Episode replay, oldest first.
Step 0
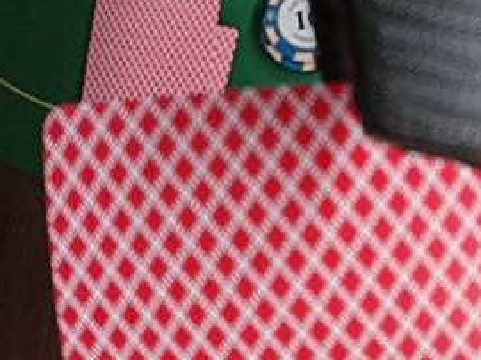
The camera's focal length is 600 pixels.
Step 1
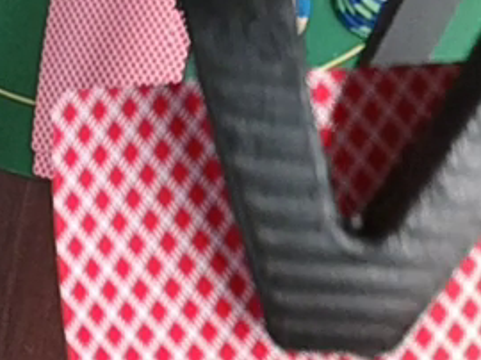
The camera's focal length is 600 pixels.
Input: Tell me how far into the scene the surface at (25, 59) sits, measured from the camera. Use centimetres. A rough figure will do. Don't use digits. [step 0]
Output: thirty centimetres
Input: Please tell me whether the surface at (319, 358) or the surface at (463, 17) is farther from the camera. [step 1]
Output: the surface at (463, 17)
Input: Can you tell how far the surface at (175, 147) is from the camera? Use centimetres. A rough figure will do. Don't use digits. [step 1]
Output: seven centimetres
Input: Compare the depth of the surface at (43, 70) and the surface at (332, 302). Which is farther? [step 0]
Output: the surface at (43, 70)
